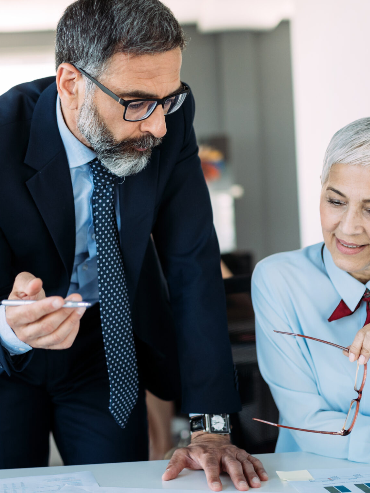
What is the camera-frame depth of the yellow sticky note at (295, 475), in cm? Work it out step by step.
Opposite edges: (278, 476), (311, 474)
True span across the view ~ 5.7 cm
Span in the image = sqrt((311 - 278)**2 + (476 - 474)**2) = 33 px
Focal length ~ 580 px
Depth = focal length * true span / span in the image = 580 * 5.7 / 33 = 100.2 cm
